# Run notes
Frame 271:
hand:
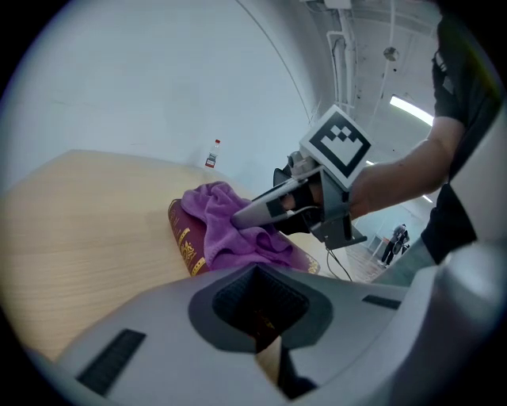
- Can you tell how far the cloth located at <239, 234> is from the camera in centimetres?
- The camera depth at the cloth located at <239, 234> is 14.2 cm.
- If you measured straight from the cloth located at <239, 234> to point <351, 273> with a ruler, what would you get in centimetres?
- Point <351, 273> lies at a distance from the cloth located at <239, 234> of about 36.3 cm.
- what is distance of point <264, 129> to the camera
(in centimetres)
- Relative to the camera, point <264, 129> sits at a depth of 121.1 cm.
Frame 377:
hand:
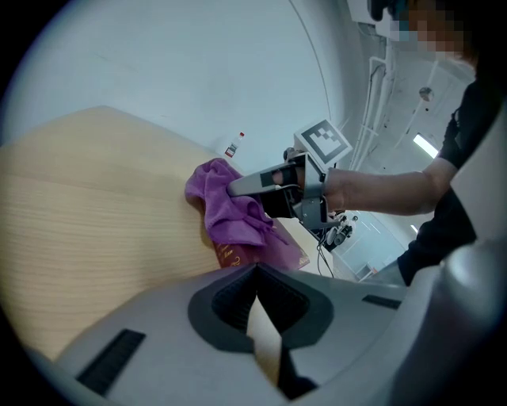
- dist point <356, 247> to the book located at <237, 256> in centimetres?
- The Euclidean distance from point <356, 247> to the book located at <237, 256> measures 540.1 cm.
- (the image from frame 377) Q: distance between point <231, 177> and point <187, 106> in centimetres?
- In the real scene, point <231, 177> and point <187, 106> are separated by 77.6 cm, point to point.
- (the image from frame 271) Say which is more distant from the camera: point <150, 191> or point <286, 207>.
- Of the pair point <150, 191> and point <286, 207>, the one farther out is point <150, 191>.
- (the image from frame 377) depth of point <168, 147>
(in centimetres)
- From where the picture was taken, point <168, 147> is about 35.7 cm away.
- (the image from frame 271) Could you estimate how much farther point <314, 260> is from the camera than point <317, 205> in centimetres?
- The camera's distance to point <314, 260> is greater than its distance to point <317, 205> by 4.1 cm.
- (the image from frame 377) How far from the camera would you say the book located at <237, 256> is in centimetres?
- Seen from the camera, the book located at <237, 256> lies at a depth of 13.8 cm.
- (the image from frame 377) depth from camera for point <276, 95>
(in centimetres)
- Point <276, 95> is at a depth of 83.4 cm.
